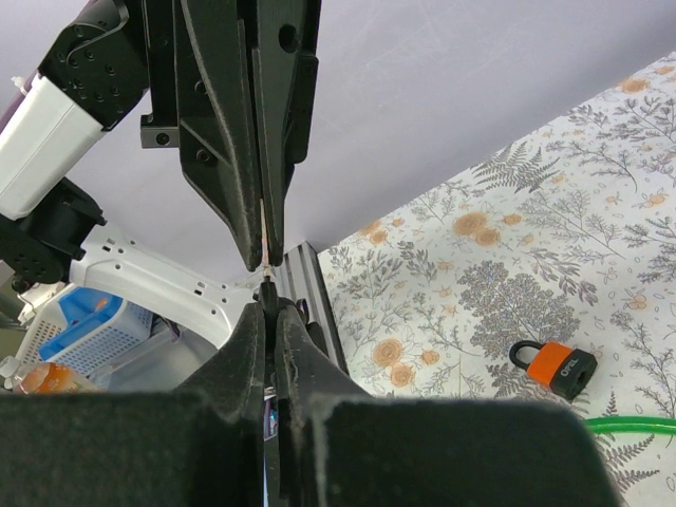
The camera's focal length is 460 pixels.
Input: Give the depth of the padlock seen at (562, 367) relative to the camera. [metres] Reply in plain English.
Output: Looking through the camera, the padlock seen at (562, 367) is about 0.41 m away.
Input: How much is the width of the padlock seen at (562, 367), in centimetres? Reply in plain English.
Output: The breadth of the padlock seen at (562, 367) is about 4 cm.
